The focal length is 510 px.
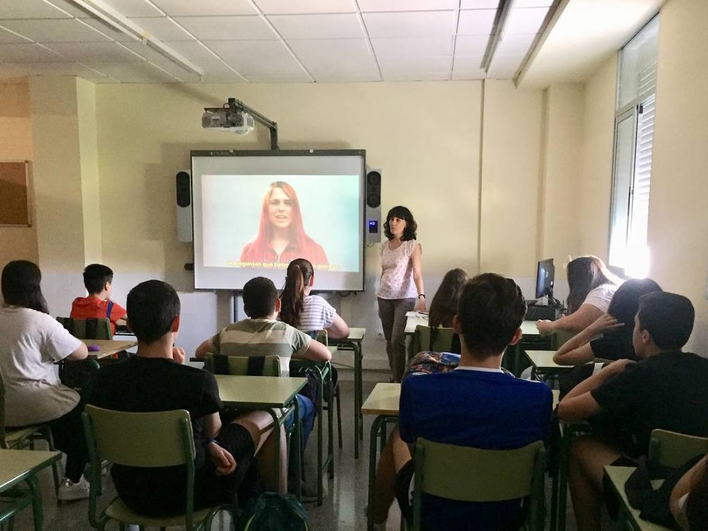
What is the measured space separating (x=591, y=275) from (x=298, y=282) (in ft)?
5.80

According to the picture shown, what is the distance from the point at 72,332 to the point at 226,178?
2290 mm

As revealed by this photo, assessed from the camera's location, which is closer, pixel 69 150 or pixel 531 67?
pixel 531 67

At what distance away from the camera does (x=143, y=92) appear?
17.1 ft

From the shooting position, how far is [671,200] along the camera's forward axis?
110 inches

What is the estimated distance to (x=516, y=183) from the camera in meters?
4.98

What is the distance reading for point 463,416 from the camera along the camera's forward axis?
4.81ft

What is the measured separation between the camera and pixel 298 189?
16.7 ft

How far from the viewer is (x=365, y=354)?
17.0 feet

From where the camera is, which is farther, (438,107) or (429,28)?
(438,107)

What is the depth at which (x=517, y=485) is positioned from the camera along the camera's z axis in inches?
56.9

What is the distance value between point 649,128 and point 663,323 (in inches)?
85.0

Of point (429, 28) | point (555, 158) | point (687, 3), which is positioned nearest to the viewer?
point (687, 3)

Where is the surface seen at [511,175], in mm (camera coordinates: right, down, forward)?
(1527, -870, 4971)

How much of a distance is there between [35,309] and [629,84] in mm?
4143

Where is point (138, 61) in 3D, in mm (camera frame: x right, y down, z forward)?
(-1870, -1772, 4483)

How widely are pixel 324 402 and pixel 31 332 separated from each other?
1.88 m

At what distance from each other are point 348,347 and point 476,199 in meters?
2.22

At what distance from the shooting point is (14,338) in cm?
244

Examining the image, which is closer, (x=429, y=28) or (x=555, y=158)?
(x=429, y=28)

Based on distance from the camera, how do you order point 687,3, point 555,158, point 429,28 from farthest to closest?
point 555,158, point 429,28, point 687,3

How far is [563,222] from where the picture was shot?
4817 millimetres

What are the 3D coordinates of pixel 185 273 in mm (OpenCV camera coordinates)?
(-1746, 82, 5350)
